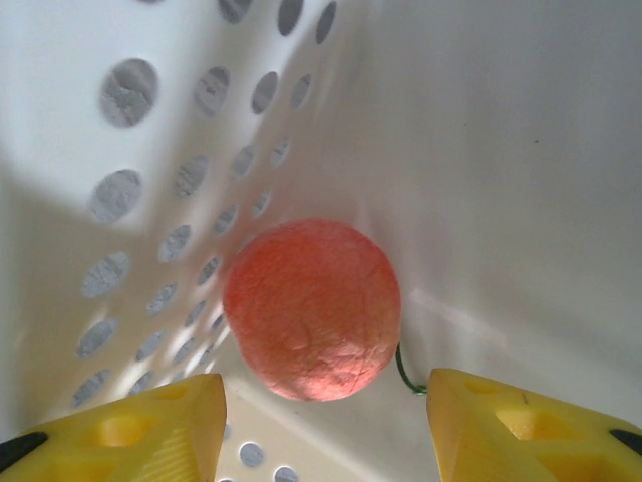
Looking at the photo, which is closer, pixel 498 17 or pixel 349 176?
pixel 498 17

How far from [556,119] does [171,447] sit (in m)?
0.102

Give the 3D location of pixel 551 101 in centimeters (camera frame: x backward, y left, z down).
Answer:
(-8.7, -5.1, -3.1)

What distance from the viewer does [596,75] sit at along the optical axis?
0.270 ft

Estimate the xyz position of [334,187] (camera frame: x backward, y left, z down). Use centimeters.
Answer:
(-11.5, -0.4, -1.6)

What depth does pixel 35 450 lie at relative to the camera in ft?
0.198

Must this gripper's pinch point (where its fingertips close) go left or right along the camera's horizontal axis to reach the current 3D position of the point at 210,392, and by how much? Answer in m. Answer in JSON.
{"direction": "left", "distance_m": 0.025}

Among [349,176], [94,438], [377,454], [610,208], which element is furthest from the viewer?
[377,454]

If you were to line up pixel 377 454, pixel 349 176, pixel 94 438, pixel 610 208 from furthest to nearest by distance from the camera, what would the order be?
pixel 377 454 → pixel 349 176 → pixel 610 208 → pixel 94 438

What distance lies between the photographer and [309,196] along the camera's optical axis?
11.9 cm

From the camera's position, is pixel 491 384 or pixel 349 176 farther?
pixel 349 176

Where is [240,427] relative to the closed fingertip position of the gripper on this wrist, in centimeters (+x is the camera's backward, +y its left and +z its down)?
(-7.3, 3.6, 4.4)

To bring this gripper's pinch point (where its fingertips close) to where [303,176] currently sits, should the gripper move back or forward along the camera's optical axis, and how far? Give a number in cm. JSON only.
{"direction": "forward", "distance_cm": 2.3}

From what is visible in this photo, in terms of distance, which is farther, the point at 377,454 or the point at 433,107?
the point at 377,454

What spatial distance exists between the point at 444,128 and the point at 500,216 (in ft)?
0.088

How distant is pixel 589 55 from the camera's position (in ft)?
0.268

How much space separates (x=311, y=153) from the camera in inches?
4.40

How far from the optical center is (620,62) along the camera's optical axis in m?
0.080

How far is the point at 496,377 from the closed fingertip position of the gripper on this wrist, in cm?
5.6

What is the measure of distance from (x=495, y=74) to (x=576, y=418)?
0.073 m

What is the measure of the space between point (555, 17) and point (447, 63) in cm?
2.3

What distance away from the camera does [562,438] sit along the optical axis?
6.6 centimetres

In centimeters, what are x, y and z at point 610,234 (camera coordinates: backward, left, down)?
(-9.2, -6.8, -0.2)

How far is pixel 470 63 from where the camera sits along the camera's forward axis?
91 mm

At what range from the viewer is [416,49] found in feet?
0.307

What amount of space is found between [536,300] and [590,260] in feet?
0.055
